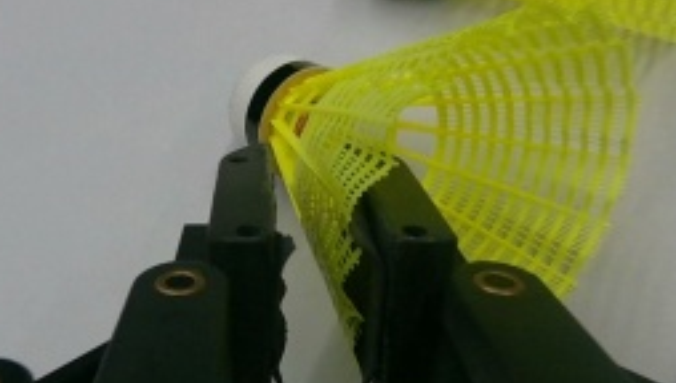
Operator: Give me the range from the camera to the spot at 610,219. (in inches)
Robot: Roughly 4.8 in.
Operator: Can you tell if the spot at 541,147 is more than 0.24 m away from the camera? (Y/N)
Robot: N
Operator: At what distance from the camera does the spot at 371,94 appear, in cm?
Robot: 10.9 cm from the camera.
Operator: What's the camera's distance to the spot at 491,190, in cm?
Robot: It's 12.3 cm away.
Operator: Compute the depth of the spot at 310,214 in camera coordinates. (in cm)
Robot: Roughly 10.3 cm from the viewpoint.
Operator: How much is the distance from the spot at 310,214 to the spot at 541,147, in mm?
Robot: My estimate is 52 mm.
